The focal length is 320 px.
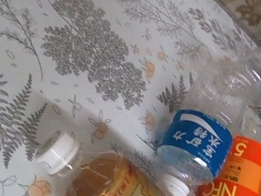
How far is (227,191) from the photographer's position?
12.71 inches

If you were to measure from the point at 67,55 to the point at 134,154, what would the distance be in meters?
0.12

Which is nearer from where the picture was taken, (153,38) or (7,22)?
(7,22)

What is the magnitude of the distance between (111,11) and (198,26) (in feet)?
0.47

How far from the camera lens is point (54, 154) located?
0.22 m

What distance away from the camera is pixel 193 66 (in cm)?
40.6

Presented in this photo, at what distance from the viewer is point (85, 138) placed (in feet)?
0.95

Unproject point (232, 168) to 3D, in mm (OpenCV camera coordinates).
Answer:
(105, 73, 334)

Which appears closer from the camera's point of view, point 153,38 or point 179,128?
point 179,128

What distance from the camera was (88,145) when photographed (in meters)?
0.29

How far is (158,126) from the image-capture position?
34.7 centimetres

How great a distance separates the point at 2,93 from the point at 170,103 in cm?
18.5

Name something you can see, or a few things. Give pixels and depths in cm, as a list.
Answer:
- blue-labelled bottle (191, 145): 29.5 cm

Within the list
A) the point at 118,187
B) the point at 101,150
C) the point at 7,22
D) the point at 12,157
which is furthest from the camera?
the point at 101,150

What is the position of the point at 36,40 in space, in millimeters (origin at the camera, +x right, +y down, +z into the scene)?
(-83, -51, 281)

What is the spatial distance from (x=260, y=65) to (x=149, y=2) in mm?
176

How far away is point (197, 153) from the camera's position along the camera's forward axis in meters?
0.29

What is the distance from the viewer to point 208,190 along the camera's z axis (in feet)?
1.10
